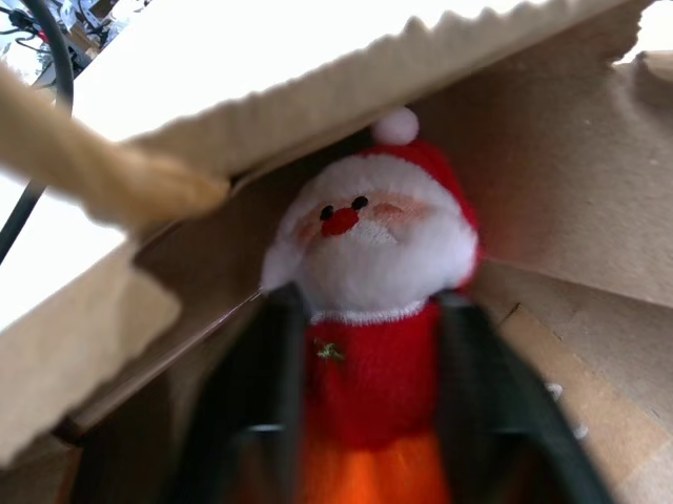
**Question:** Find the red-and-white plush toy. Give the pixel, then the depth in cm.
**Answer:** (363, 236), 8.9 cm

